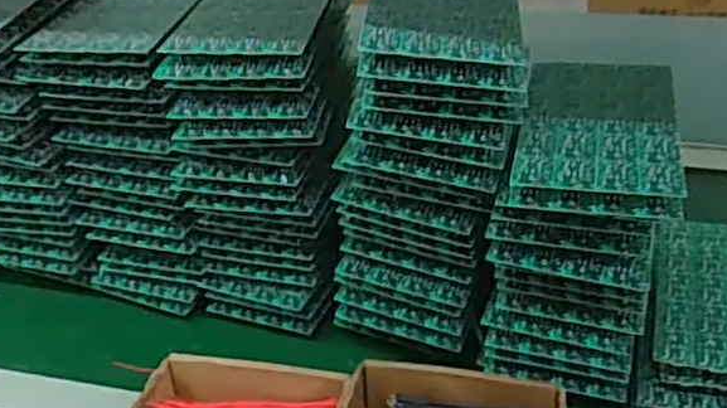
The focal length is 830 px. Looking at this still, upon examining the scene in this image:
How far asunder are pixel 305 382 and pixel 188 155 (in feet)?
0.652

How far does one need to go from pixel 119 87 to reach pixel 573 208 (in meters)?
0.344

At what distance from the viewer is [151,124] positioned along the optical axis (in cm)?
65.4

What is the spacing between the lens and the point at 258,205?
64.5cm

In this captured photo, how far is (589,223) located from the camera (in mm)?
562

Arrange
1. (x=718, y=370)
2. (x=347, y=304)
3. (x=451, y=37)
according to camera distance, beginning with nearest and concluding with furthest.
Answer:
(x=451, y=37) → (x=718, y=370) → (x=347, y=304)

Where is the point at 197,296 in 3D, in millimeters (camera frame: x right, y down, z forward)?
(-148, 83, 741)

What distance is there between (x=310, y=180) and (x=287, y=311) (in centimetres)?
12.5

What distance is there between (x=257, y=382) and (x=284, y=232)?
0.400 feet

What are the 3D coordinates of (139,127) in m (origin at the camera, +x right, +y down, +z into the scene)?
(-0.178, -0.061, 0.659)

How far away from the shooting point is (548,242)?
1.909 feet

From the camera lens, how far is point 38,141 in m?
0.686

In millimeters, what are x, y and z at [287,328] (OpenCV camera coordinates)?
(-65, 107, 718)

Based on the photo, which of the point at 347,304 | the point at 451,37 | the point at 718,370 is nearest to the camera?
the point at 451,37

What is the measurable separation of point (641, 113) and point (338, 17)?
254 mm

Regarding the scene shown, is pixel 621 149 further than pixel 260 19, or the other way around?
pixel 260 19

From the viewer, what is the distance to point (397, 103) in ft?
1.805

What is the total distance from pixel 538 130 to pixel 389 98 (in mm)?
113

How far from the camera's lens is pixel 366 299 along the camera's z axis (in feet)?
2.199

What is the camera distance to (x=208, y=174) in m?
0.643

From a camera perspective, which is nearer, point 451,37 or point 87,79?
point 451,37

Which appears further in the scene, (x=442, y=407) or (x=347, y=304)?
(x=347, y=304)

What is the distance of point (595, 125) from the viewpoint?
0.590 m
